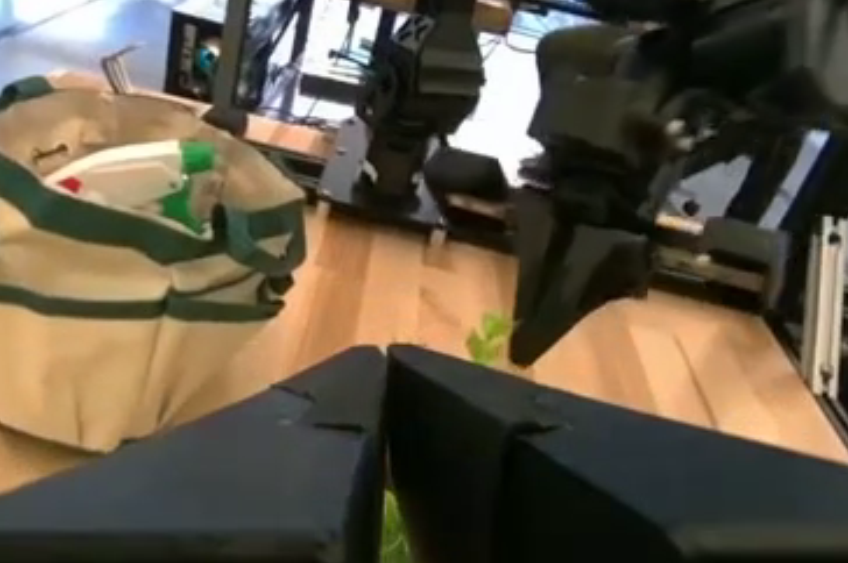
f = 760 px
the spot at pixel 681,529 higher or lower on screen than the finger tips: lower
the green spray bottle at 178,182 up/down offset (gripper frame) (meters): down by 0.037
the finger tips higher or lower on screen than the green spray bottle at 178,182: lower
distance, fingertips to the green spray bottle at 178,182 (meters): 0.266
